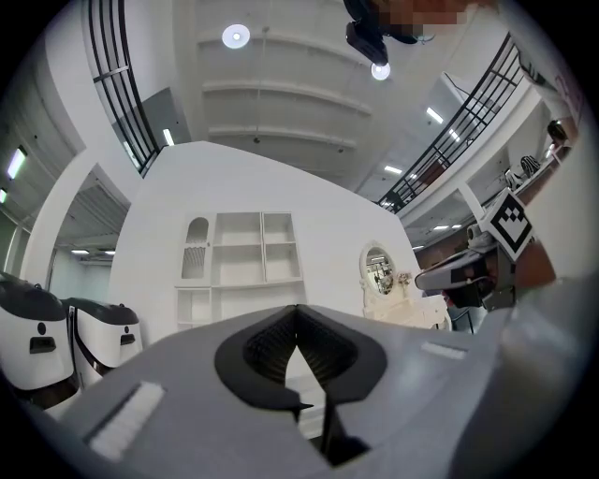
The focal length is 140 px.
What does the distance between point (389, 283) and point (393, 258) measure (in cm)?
38.1

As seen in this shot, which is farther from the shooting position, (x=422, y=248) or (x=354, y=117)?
(x=422, y=248)

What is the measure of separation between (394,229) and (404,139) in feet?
17.67

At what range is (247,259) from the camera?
128.3 cm

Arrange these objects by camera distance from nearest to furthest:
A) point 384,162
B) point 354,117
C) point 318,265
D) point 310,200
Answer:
point 318,265, point 310,200, point 354,117, point 384,162

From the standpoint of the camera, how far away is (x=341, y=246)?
5.247ft

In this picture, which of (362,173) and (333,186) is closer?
(333,186)

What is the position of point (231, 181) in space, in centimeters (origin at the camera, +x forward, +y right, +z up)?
(165.8, -84.2, 71.5)

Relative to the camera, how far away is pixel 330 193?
6.506 ft

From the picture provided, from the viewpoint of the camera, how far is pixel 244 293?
45.46 inches

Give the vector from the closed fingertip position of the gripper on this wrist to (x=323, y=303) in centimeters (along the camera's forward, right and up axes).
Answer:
(115.3, 24.1, -57.9)

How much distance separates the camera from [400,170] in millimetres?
5830

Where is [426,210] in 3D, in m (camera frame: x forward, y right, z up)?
(3.376, 3.911, 0.803)

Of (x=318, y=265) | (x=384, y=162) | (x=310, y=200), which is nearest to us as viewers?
(x=318, y=265)

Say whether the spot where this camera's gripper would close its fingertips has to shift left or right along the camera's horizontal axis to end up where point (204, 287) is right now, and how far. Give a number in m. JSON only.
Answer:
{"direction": "left", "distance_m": 0.668}

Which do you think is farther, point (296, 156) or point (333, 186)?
point (296, 156)

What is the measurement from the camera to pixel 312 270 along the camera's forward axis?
1386mm

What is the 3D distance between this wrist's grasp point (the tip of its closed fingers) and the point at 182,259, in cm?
120.0

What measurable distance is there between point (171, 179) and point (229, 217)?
4.206ft

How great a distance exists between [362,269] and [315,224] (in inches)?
29.64

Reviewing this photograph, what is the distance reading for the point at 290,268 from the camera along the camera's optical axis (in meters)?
1.34

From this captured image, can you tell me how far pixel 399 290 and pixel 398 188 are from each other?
15.091ft

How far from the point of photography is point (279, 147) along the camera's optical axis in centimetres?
484.5

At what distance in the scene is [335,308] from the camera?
4.154 ft

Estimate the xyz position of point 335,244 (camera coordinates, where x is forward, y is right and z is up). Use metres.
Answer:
(1.590, 0.440, -0.083)

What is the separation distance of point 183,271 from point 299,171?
1932 millimetres

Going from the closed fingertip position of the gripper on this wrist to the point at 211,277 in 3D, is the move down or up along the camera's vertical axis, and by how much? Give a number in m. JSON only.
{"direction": "down", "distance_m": 0.238}
